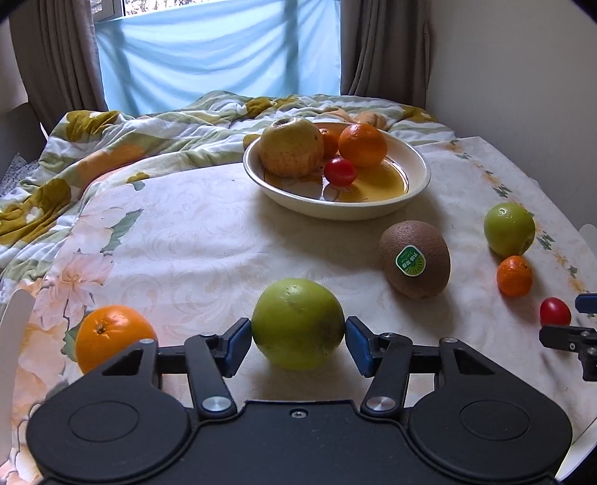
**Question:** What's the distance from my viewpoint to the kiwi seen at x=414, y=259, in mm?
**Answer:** 171 millimetres.

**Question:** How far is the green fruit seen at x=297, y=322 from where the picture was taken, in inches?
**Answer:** 4.8 inches.

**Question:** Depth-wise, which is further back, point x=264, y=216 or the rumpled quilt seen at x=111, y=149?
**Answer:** The rumpled quilt seen at x=111, y=149.

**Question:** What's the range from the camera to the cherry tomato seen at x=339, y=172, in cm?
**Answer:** 26.3 centimetres.

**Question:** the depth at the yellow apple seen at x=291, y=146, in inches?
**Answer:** 10.1 inches.

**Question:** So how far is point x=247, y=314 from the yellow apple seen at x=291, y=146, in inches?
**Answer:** 6.5 inches.

